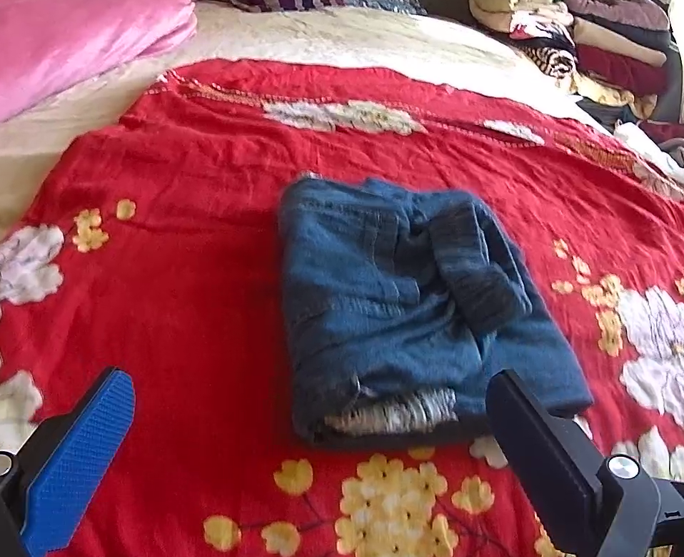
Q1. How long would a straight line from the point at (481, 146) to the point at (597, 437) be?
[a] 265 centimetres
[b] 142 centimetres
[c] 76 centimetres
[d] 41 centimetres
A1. d

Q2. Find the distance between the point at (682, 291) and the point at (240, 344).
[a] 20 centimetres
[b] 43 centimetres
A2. b

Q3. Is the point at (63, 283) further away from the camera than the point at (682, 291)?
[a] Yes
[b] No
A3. b

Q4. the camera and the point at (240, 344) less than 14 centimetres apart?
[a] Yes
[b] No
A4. b

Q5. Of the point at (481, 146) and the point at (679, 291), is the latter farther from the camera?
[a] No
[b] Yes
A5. a

